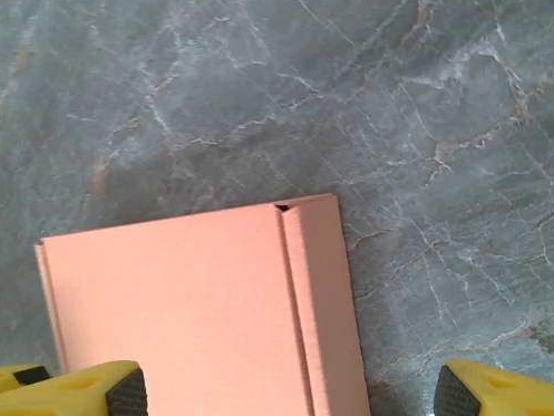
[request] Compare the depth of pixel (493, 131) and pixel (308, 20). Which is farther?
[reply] pixel (308, 20)
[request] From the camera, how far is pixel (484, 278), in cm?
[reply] 15.4
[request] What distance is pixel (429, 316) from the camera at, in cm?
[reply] 16.6
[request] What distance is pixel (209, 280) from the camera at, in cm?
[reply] 16.8
